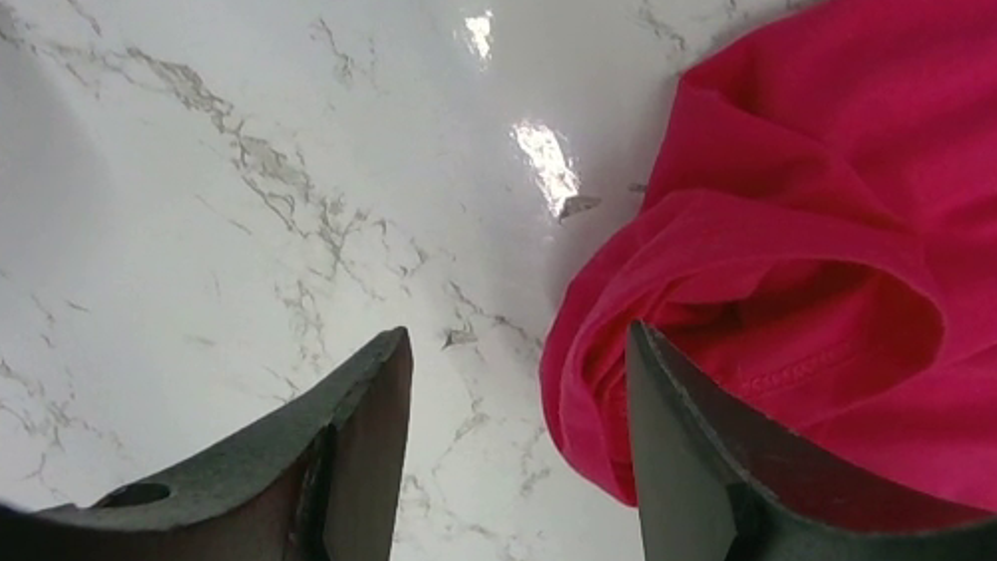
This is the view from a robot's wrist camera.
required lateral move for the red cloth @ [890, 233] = right
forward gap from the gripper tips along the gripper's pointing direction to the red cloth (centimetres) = 6
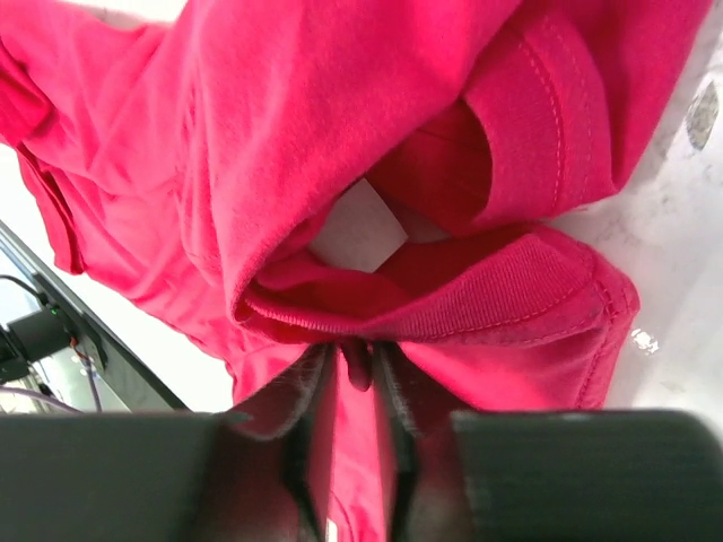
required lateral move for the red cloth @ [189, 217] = left
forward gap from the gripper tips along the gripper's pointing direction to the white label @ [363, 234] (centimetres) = 3
